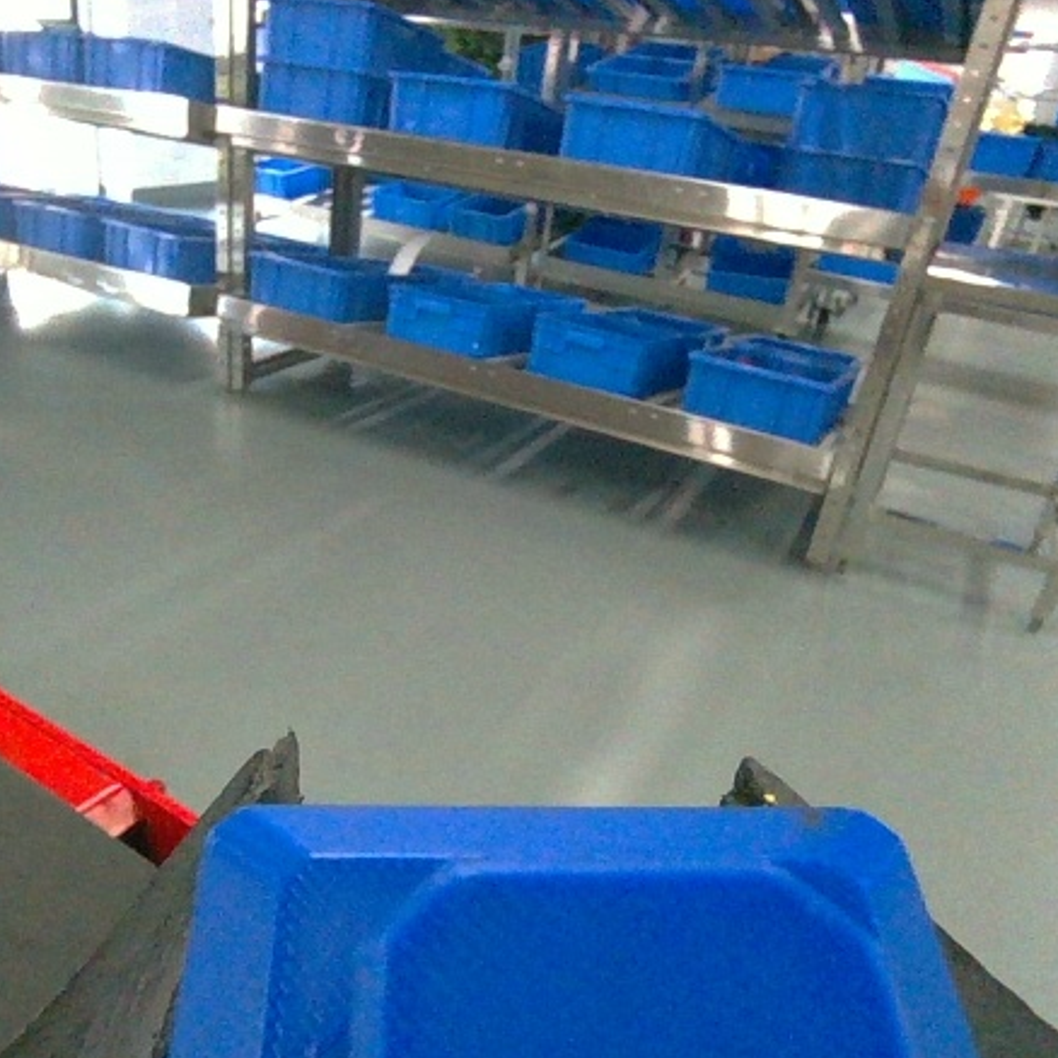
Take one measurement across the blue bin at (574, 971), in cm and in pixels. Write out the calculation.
Actual size ~ 5.0 cm
Edges: (187, 971), (948, 971)
Apparent size = 948 - 187 = 761 px
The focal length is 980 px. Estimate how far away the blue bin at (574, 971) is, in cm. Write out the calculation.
Distance = focal length * actual size / apparent size = 980 * 5.0 / 761 = 6.4 cm
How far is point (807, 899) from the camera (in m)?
0.062
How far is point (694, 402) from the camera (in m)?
2.469
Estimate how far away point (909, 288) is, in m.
2.209
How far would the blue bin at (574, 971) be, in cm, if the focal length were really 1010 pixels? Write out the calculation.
Distance = focal length * actual size / apparent size = 1010 * 5.0 / 761 = 6.6 cm
